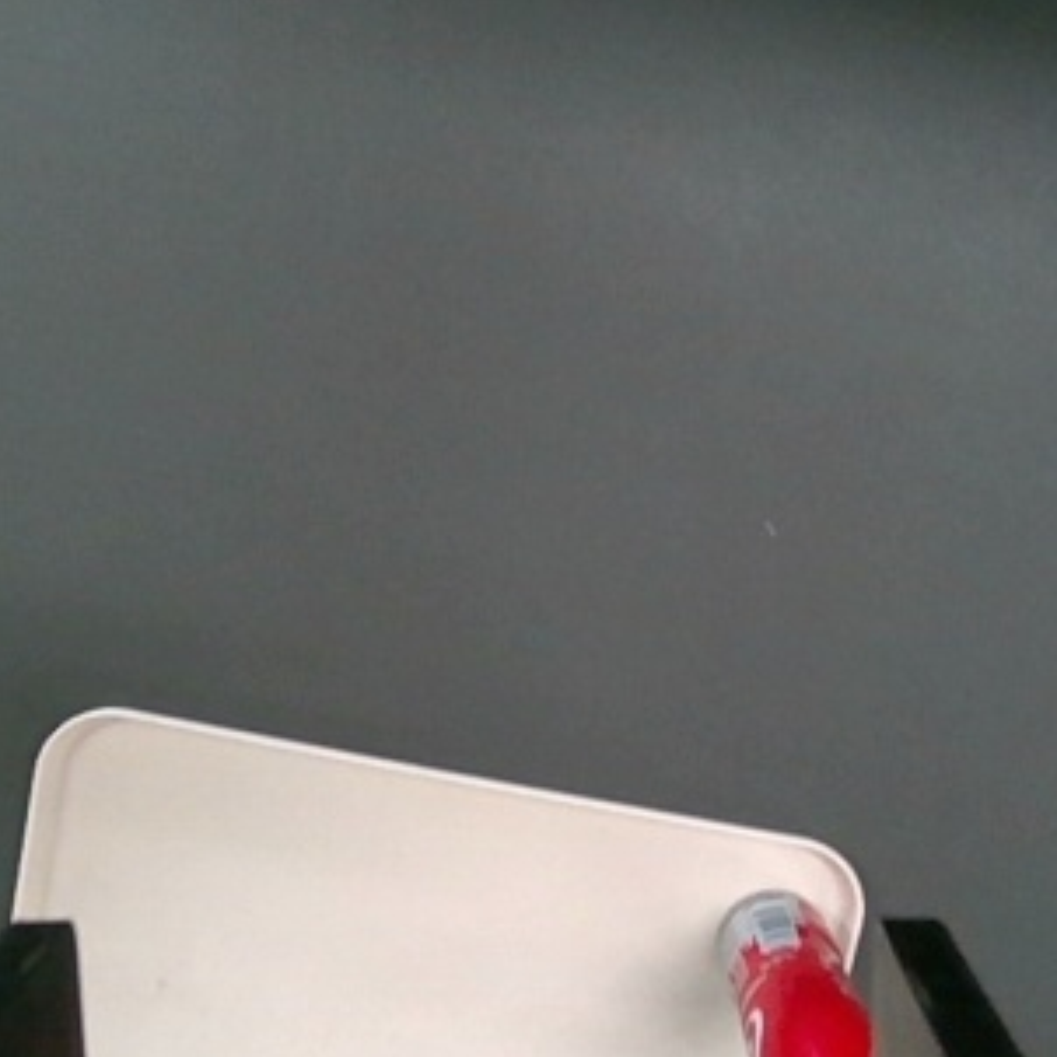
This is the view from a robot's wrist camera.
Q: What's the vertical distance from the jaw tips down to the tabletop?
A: The tips are 45 cm up.
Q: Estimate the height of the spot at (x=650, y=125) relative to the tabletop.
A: It's 0 cm up.
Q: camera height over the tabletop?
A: It's 60 cm up.
